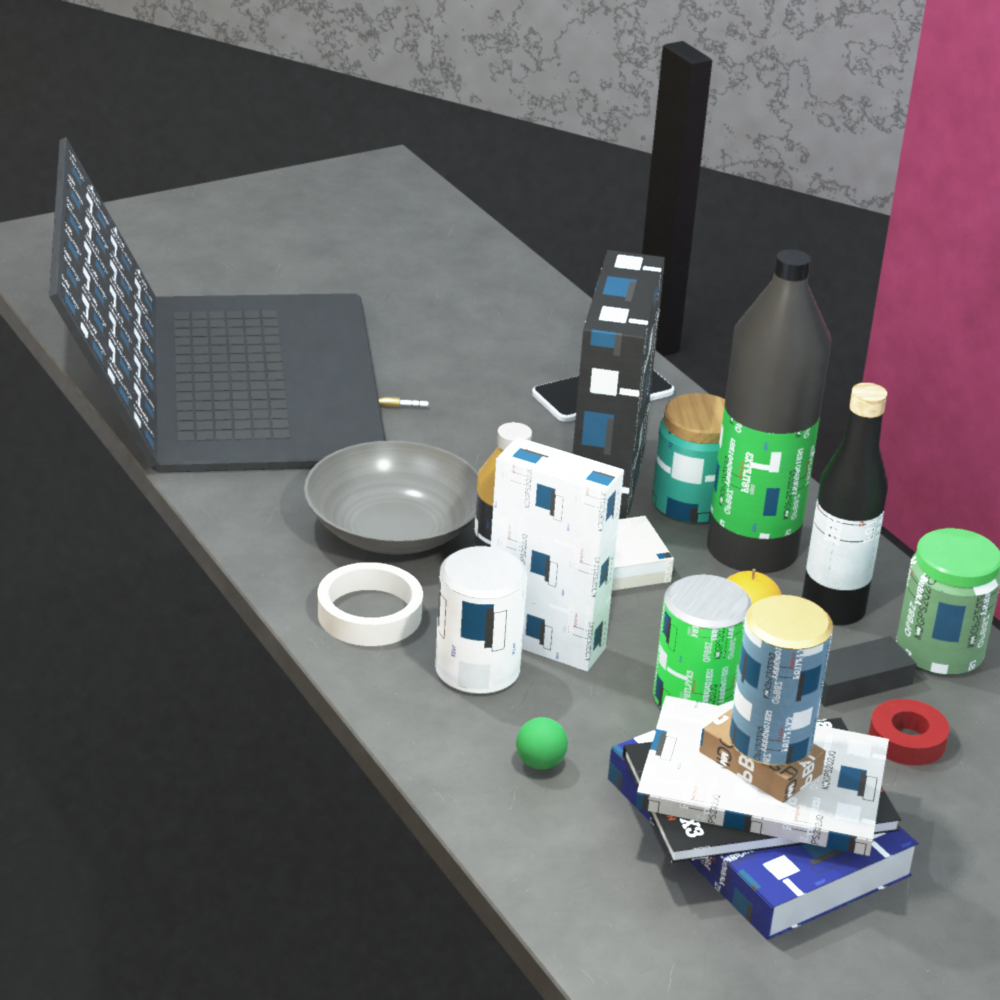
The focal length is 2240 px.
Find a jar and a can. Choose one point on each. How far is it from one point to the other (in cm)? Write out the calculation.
Jar: pixel (950, 601), depth ≈ 194.3 cm
Can: pixel (480, 620), depth ≈ 188.5 cm
Offset across the image ≈ 40.7 cm
Depth offset = 194.3 - 188.5 = 5.8 cm
Straight-line distance = √(offset across the image² + depth offset²) = √(40.7² + 5.8²) = 41.1 cm
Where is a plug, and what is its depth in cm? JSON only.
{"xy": [399, 402], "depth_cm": 231.8}
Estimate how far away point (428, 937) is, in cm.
282.8
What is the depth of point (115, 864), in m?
2.907
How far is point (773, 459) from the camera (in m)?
2.038
